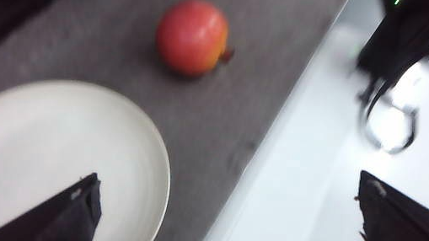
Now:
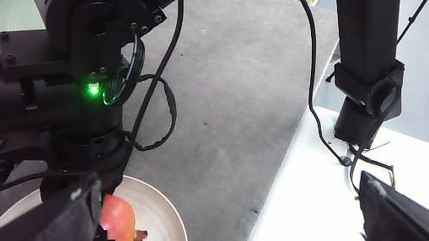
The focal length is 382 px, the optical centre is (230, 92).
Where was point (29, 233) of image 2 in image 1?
on the gripper
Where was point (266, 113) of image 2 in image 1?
[283, 29]
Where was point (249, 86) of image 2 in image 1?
out of view
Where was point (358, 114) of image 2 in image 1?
[393, 46]
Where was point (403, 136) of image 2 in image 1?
out of view
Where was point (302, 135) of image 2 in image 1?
[320, 60]
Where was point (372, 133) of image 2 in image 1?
[404, 70]
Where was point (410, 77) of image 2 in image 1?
out of view
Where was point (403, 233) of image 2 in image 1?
on the gripper
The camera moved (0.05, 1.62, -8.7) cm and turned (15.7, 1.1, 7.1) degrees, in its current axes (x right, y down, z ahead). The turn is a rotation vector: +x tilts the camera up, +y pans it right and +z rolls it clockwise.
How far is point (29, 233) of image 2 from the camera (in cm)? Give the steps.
Same point in image 1: it moves with the camera, so can't triangulate
Depth by eye ≈ 8.6 cm
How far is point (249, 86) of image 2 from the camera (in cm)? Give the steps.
Same point in image 1: out of view, so can't triangulate
Depth by eye ≈ 66.7 cm
